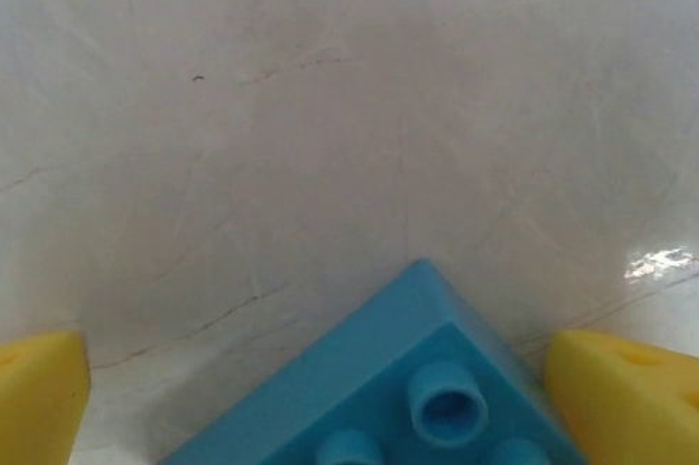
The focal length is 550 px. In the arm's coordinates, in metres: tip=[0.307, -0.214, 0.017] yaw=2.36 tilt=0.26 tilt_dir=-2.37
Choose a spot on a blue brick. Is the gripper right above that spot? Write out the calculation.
Blue brick: pixel (431, 375)
Where the gripper would land: (314, 360)
Gap right in the image ≈ 0.015 m
Gap up in the image ≈ 0.009 m (measured parallel to the ground, though from here the point appears below the landing spot)
Image right, in the arm's axes = (cos(yaw), sin(yaw)) = (cos(2.36), sin(2.36)) = (-0.710, 0.704)
Image up, in the arm's axes = (-sin(yaw), cos(yaw)) = (-0.704, -0.710)
Move = gap right × image right + gap up × image up = 0.015 × (-0.710, 0.704) + 0.009 × (-0.704, -0.710) = (-0.017, 0.004) m
New position = tip + move = (0.307, -0.214) + (-0.017, 0.004) = (0.290, -0.210) m
Distance to move = √((-0.017)² + 0.004²) = 0.017 m
Lined up (within 0.02 m)? 0.017 < 0.02, so yes
